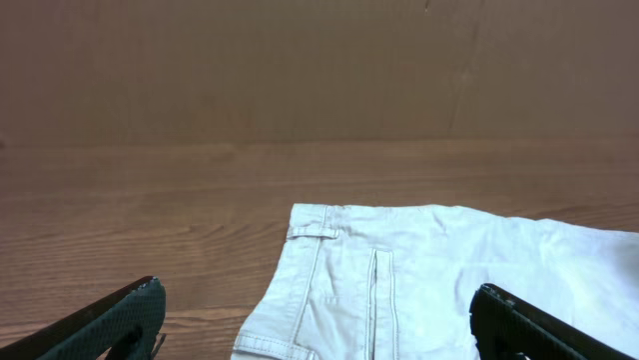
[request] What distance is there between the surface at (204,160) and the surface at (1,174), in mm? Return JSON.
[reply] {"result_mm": 286}
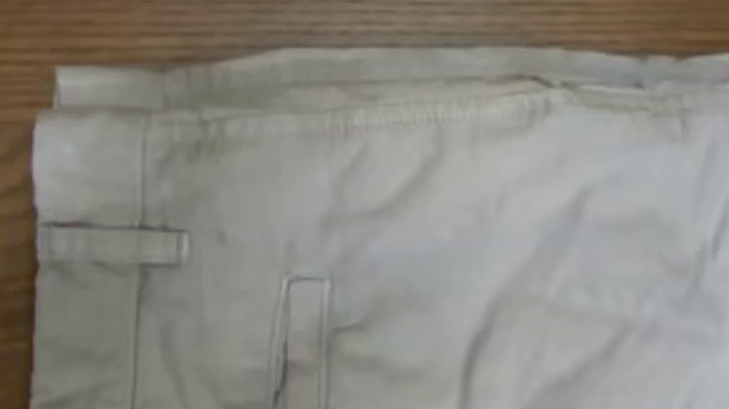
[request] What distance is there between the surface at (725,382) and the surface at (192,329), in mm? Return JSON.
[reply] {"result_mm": 227}
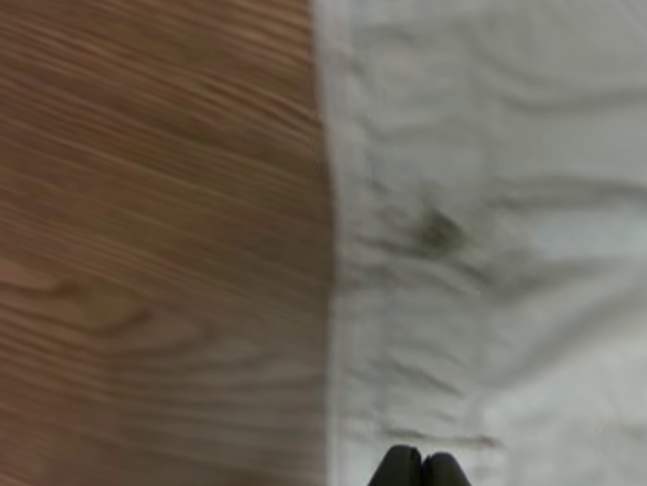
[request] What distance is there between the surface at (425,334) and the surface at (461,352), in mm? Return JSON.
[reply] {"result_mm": 17}
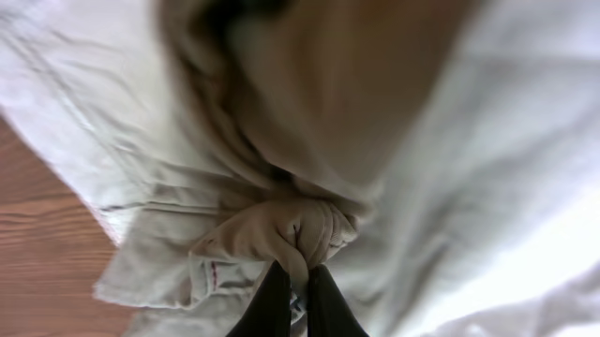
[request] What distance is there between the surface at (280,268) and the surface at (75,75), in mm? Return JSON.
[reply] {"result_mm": 107}
